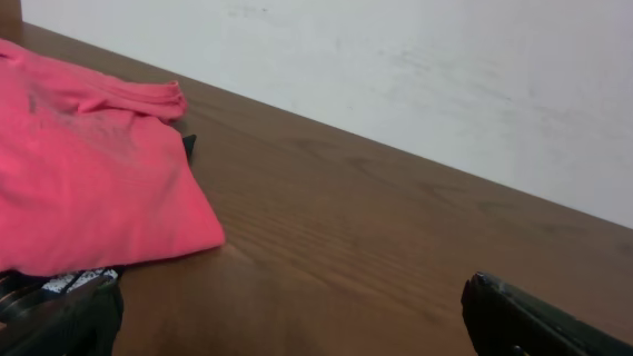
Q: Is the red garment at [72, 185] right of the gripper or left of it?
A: left
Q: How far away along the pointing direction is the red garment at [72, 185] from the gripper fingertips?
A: about 0.142m
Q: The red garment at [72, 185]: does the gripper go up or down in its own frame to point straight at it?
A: down
